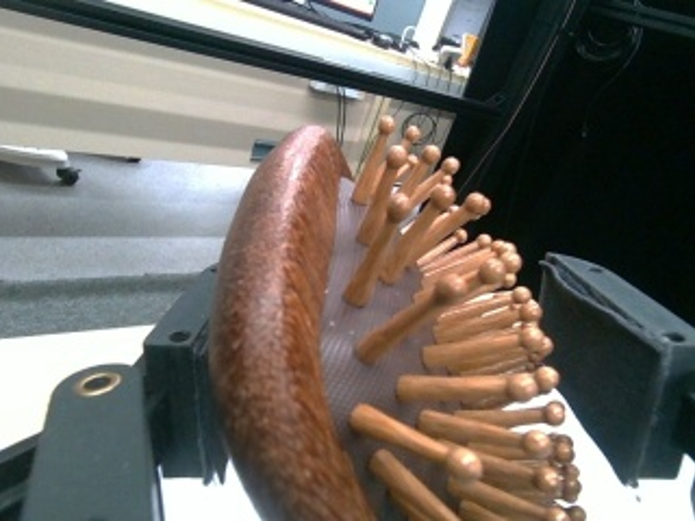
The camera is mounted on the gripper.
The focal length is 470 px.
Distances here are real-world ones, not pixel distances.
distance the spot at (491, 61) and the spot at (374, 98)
Best guess: 0.36 metres.
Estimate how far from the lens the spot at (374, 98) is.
The camera is 1.42 metres from the spot at (374, 98).
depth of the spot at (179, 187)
Approximately 1.82 metres.
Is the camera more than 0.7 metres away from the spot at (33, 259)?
Yes.
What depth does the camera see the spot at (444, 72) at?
1.48 metres or so.
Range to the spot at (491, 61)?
That's 1.22 metres.
